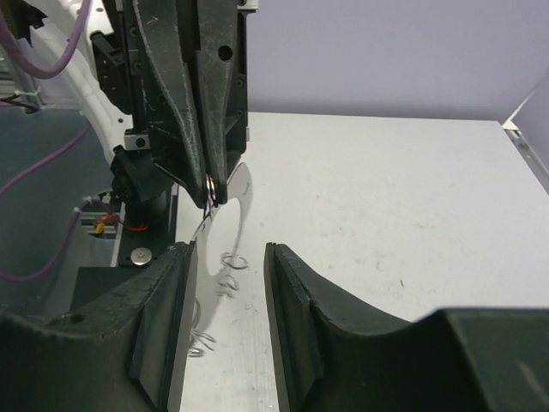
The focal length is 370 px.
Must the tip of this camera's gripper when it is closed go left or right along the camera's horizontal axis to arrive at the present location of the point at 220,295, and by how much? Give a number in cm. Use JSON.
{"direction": "left", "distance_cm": 6.0}

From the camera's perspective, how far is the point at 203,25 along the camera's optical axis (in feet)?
0.61

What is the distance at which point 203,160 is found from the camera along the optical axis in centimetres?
16.5

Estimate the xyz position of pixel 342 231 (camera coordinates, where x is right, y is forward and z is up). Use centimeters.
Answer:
(11.1, 63.1, -4.2)

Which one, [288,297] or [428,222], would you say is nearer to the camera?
[288,297]

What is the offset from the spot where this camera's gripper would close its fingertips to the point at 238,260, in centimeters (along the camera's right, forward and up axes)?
(-3.7, 41.6, -6.5)

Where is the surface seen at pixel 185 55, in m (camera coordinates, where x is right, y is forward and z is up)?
(-0.046, 0.188, 0.078)

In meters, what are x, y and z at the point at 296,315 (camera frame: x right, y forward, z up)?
(0.005, 0.089, -0.026)

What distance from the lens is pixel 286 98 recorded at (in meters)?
0.79

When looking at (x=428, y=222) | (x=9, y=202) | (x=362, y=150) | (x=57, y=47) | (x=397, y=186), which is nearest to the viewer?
(x=57, y=47)

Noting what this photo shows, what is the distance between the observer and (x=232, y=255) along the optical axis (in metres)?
0.57

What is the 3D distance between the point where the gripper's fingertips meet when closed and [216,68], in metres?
0.10

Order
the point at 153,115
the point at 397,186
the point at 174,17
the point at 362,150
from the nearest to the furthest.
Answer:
1. the point at 174,17
2. the point at 153,115
3. the point at 397,186
4. the point at 362,150

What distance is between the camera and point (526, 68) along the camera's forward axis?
807mm

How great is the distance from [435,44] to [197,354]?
0.69 meters

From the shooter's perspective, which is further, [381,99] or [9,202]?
[381,99]

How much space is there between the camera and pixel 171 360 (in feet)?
0.34

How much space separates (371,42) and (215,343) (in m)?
0.60

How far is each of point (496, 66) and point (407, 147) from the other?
23.8cm

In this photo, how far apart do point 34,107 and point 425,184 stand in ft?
2.52

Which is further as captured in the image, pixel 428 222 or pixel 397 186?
pixel 397 186

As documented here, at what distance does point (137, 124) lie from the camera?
22.6cm

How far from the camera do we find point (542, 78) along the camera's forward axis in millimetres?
831

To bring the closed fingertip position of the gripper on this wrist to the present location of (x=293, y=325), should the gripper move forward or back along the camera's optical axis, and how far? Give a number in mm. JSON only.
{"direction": "back", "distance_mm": 55}

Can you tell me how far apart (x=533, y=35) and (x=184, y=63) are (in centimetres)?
81.5

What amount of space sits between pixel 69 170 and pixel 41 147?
0.08 metres

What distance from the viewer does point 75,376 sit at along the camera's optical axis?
1.85 inches
